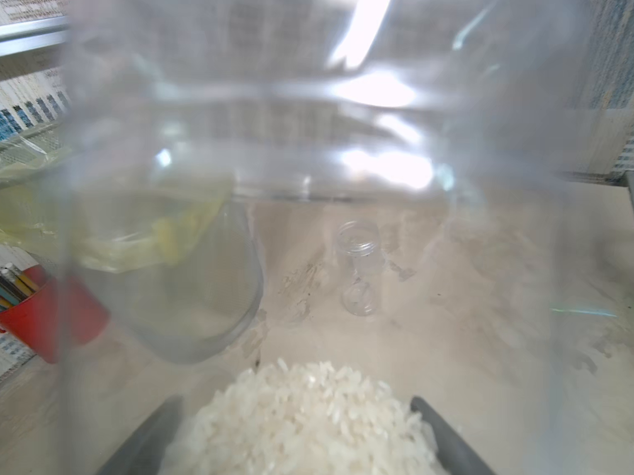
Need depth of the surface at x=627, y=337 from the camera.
32.1 cm

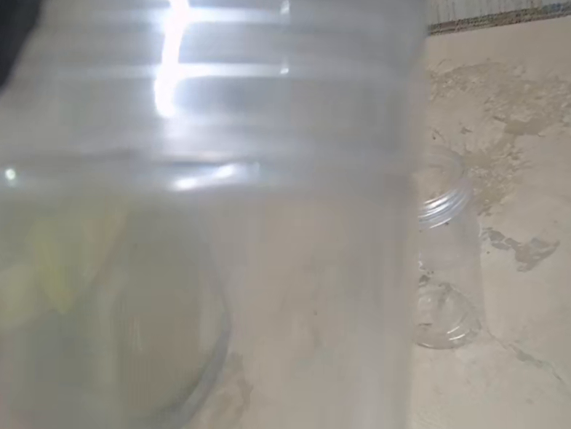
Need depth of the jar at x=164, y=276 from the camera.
5.7 cm

